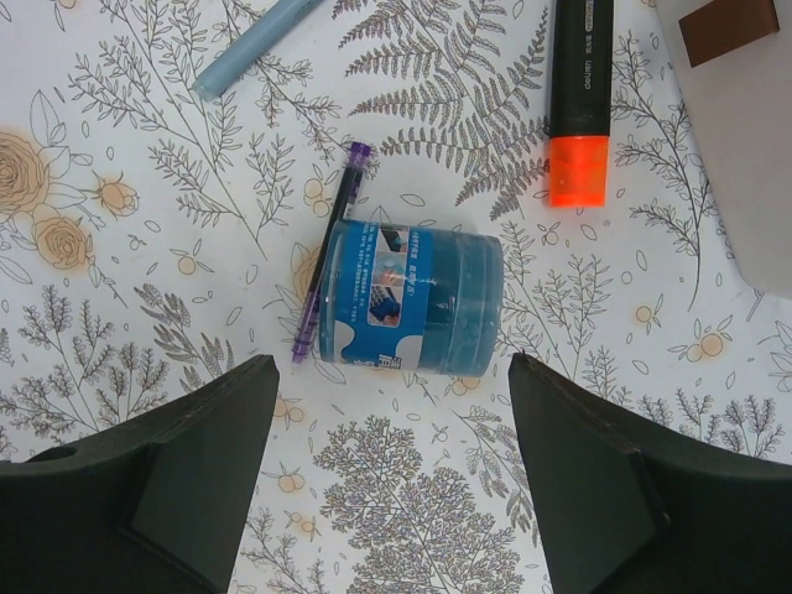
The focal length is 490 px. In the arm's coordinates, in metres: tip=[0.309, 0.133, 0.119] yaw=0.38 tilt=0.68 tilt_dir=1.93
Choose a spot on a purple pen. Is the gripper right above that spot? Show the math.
Purple pen: pixel (359, 151)
Spot straight below the gripper: (392, 330)
Offset right in the picture ≈ -0.016 m
Offset up in the picture ≈ 0.073 m
Picture right, in the arm's axes = (cos(yaw), sin(yaw)) = (cos(0.38), sin(0.38)) = (0.929, 0.371)
Picture up, in the arm's axes = (-sin(yaw), cos(yaw)) = (-0.371, 0.929)
Move = offset right × picture right + offset up × picture up = -0.016 × (0.929, 0.371) + 0.073 × (-0.371, 0.929) = (-0.042, 0.062) m
New position = tip + move = (0.309, 0.133) + (-0.042, 0.062) = (0.267, 0.195) m
Length of the move = √((-0.042)² + 0.062²) = 0.075 m
Lined up (within 0.02 m)? 0.075 ≥ 0.02, so no
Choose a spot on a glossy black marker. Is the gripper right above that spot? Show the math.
Glossy black marker: pixel (584, 21)
Spot straight below the gripper: (392, 330)
Offset right in the picture ≈ 0.084 m
Offset up in the picture ≈ 0.128 m
Picture right, in the arm's axes = (cos(yaw), sin(yaw)) = (cos(0.38), sin(0.38)) = (0.929, 0.371)
Picture up, in the arm's axes = (-sin(yaw), cos(yaw)) = (-0.371, 0.929)
Move = offset right × picture right + offset up × picture up = 0.084 × (0.929, 0.371) + 0.128 × (-0.371, 0.929) = (0.031, 0.150) m
New position = tip + move = (0.309, 0.133) + (0.031, 0.150) = (0.340, 0.283) m
Length of the move = √(0.031² + 0.150²) = 0.153 m
Lined up (within 0.02 m)? 0.153 ≥ 0.02, so no
